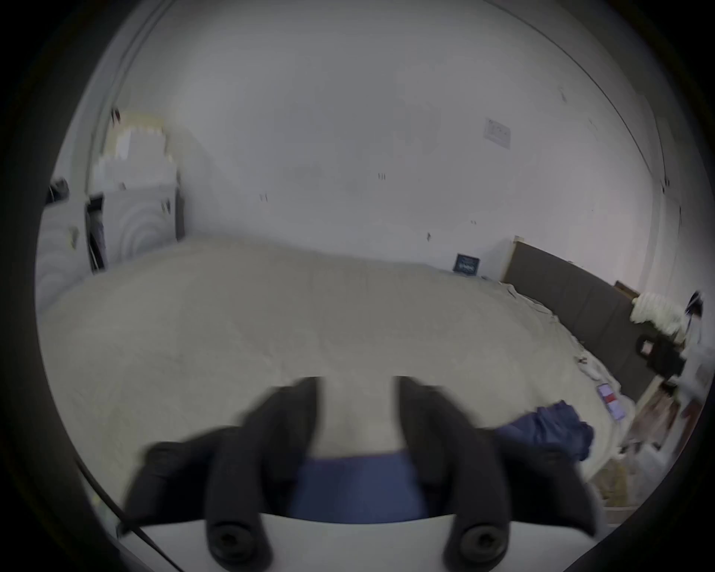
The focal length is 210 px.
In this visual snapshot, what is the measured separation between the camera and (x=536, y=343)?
1.780ft

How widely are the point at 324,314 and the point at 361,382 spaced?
225 mm

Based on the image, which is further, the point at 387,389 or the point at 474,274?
the point at 474,274

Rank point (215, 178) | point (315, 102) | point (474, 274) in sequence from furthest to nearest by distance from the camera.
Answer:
point (474, 274) → point (215, 178) → point (315, 102)

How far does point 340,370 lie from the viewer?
14.88 inches

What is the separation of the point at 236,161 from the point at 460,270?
153.4cm

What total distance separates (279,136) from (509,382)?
143.8cm

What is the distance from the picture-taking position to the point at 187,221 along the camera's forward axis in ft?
3.539

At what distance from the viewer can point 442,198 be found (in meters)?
1.083

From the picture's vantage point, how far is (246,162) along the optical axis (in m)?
0.970

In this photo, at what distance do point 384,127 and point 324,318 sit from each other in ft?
3.426

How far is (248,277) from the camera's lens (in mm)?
643

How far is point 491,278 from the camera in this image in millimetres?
1275

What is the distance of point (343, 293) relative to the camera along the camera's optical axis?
26.45 inches

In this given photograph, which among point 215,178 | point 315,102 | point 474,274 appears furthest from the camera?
point 474,274

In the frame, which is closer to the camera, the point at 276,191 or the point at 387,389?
the point at 387,389

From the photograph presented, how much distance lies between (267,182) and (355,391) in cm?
114.9

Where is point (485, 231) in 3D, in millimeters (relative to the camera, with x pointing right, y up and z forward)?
(805, 348, 1156)

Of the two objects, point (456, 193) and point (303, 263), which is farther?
point (456, 193)

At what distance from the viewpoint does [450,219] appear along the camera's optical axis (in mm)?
1132

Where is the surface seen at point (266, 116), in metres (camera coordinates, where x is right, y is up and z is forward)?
(-0.522, 0.963, 0.864)

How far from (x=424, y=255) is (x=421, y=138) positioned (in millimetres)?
684

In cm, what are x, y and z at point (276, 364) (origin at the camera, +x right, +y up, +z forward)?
(-15.1, -14.4, 35.4)
